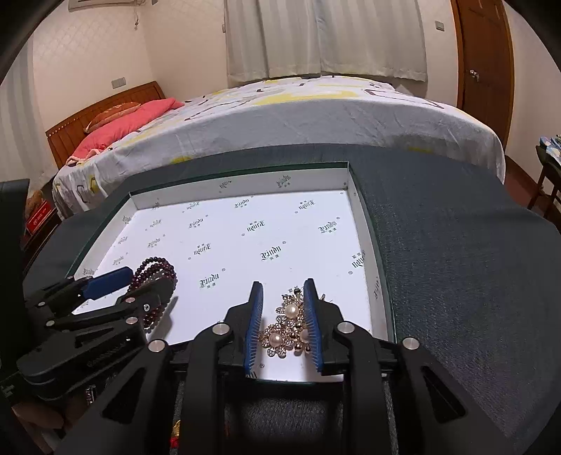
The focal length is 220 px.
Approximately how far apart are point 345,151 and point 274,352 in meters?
0.344

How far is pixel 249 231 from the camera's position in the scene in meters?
0.212

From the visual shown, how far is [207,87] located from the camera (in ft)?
5.135

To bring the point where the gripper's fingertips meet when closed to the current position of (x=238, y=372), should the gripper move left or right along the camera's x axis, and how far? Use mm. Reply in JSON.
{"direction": "left", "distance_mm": 17}

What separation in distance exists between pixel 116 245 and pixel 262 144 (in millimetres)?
346

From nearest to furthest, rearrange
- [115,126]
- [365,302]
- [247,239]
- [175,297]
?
[365,302] < [175,297] < [247,239] < [115,126]

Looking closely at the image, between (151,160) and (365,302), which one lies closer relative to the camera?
(365,302)

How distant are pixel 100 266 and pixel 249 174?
0.238m

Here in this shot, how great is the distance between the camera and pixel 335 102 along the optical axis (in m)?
0.361

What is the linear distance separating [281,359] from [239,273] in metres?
0.081

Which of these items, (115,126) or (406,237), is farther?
(115,126)

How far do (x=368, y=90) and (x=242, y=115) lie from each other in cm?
42.0

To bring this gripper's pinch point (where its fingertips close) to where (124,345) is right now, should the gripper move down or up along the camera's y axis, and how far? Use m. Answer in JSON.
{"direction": "down", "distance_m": 0.019}

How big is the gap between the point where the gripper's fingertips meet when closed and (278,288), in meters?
0.032

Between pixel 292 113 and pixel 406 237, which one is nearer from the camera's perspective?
pixel 406 237

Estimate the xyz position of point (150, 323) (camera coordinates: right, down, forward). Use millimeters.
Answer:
(-108, 73, 139)

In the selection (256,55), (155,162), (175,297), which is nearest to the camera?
(175,297)

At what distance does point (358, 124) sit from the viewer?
0.371m

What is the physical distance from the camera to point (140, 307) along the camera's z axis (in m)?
0.108

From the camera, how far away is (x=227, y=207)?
0.250 metres

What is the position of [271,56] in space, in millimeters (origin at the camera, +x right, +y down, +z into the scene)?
(-93, -1394, 1253)

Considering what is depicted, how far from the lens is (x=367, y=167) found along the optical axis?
0.974 ft

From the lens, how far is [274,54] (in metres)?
1.238

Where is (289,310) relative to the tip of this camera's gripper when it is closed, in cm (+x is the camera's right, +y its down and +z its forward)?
(0.3, 1.5, 1.0)

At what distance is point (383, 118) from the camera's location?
1.152 feet

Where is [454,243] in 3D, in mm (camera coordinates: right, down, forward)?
(167, 9, 162)

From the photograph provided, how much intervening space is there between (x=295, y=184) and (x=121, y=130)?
1.273 meters
